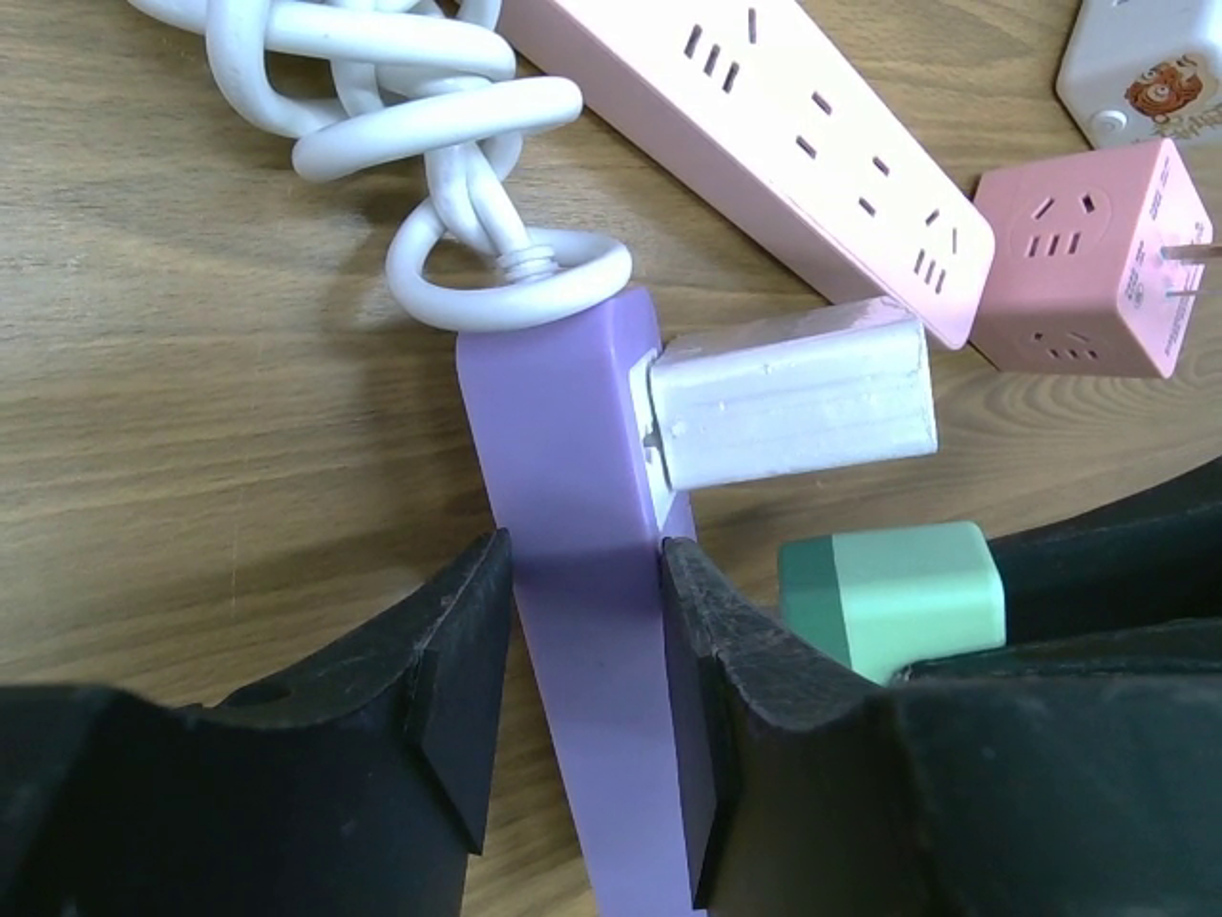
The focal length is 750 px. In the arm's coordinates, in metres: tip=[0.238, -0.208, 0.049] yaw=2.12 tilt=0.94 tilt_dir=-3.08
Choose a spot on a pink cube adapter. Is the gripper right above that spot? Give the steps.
Pink cube adapter: pixel (1079, 266)
Where the gripper would land: (587, 550)
Offset right in the picture ≈ 0.180 m
Offset up in the picture ≈ 0.070 m
Picture right, in the arm's axes = (cos(yaw), sin(yaw)) = (cos(2.12), sin(2.12)) = (-0.522, 0.853)
Picture up, in the arm's axes = (-sin(yaw), cos(yaw)) = (-0.853, -0.522)
Move = offset right × picture right + offset up × picture up = 0.180 × (-0.522, 0.853) + 0.070 × (-0.853, -0.522) = (-0.154, 0.117) m
Goal = tip + move = (0.238, -0.208) + (-0.154, 0.117) = (0.084, -0.091) m
Distance to move = √((-0.154)² + 0.117²) = 0.193 m
Lined up (within 0.02 m)? 0.193 ≥ 0.02, so no
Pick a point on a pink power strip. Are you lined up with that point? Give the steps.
Pink power strip: pixel (766, 125)
Where the gripper would land: (587, 550)
Offset right in the picture ≈ 0.058 m
Offset up in the picture ≈ 0.096 m
Picture right, in the arm's axes = (cos(yaw), sin(yaw)) = (cos(2.12), sin(2.12)) = (-0.522, 0.853)
Picture up, in the arm's axes = (-sin(yaw), cos(yaw)) = (-0.853, -0.522)
Move = offset right × picture right + offset up × picture up = 0.058 × (-0.522, 0.853) + 0.096 × (-0.853, -0.522) = (-0.112, -0.001) m
Goal = tip + move = (0.238, -0.208) + (-0.112, -0.001) = (0.126, -0.209) m
Distance to move = √((-0.112)² + (-0.001)²) = 0.112 m
Lined up (within 0.02 m)? 0.112 ≥ 0.02, so no
